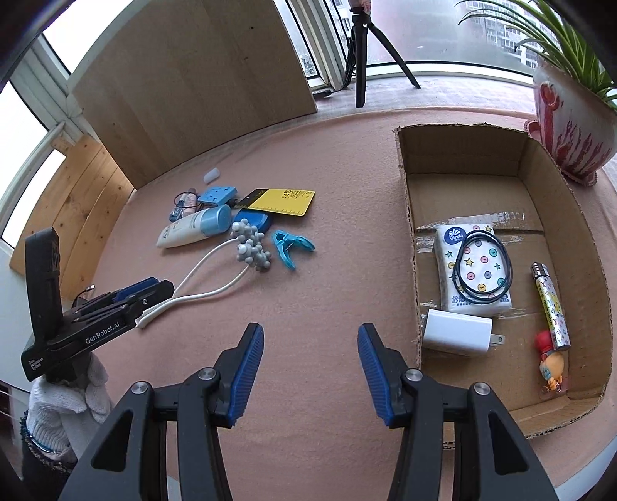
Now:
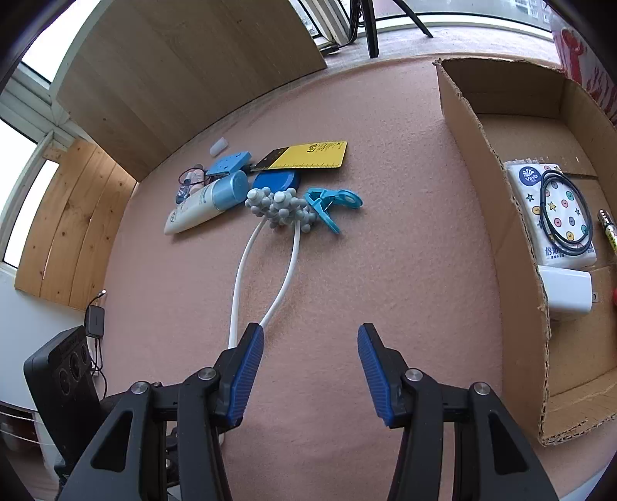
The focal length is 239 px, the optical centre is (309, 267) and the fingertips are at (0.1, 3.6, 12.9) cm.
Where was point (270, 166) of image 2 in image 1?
[250, 205]
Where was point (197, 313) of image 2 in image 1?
[175, 319]
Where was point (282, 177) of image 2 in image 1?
[257, 217]
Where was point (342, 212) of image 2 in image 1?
[298, 252]
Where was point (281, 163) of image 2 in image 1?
[259, 205]
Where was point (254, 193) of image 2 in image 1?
[234, 227]
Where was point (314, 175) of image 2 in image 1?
[283, 218]
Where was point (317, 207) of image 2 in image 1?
[279, 247]
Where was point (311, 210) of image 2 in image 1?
[274, 249]
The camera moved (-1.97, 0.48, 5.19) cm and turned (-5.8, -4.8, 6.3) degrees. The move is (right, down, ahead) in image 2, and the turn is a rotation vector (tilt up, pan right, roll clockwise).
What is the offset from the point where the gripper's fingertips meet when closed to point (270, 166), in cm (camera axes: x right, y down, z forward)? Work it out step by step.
Same point in image 1: (250, 205)
Lens distortion: too large to triangulate
Depth by eye ≈ 21.7 cm
Right of the camera ≈ -3.8 cm
Down from the camera ≈ -10.0 cm
From the fingertips = (right, down, depth) − fingertips = (-3.8, -10.0, 21.7) − (0.1, 3.6, 12.9) = (-3.9, -13.6, 8.8) cm
Is that point where the fingertips would close? no
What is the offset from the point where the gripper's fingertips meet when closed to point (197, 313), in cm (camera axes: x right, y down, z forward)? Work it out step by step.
Same point in image 1: (175, 319)
Lens distortion: too large to triangulate
Depth by eye ≈ 22.4 cm
Right of the camera ≈ -11.5 cm
Down from the camera ≈ 4.7 cm
From the fingertips = (right, down, depth) − fingertips = (-11.5, 4.7, 22.4) − (0.1, 3.6, 12.9) = (-11.6, 1.1, 9.5) cm
Is that point where the fingertips would close? no
